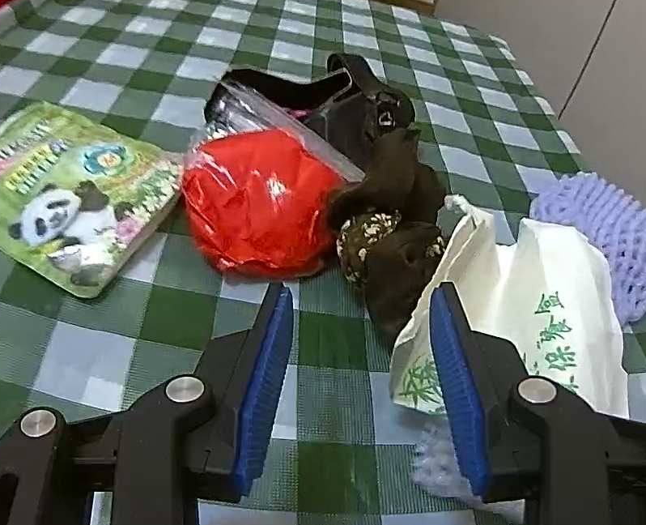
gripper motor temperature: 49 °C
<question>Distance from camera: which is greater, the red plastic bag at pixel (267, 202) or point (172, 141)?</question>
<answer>Point (172, 141).</answer>
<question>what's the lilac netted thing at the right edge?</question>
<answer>It looks like a piece of foam netting, the sort used to protect fruit.</answer>
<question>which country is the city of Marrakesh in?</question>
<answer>Marrakesh is in Morocco.</answer>
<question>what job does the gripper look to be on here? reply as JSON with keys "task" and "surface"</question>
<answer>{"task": "picking up or sorting items from a cluttered table", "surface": "checkered tablecloth"}</answer>
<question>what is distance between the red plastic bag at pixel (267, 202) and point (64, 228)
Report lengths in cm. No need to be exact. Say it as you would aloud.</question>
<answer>Nine centimetres.</answer>
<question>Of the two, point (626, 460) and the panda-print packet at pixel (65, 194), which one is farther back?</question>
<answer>The panda-print packet at pixel (65, 194).</answer>
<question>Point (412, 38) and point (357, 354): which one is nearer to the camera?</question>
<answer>Point (357, 354).</answer>
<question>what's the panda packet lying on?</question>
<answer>the green and white checkered tablecloth</answer>
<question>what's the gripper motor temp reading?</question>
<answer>49 °C</answer>
